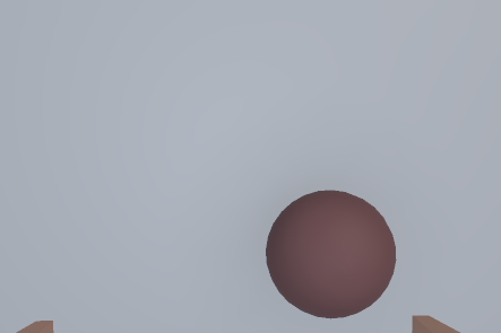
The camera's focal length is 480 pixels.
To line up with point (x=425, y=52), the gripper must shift right.
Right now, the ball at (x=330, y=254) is 3.6 centimeters from the gripper tips.
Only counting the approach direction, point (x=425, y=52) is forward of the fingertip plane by 5.4 centimeters.
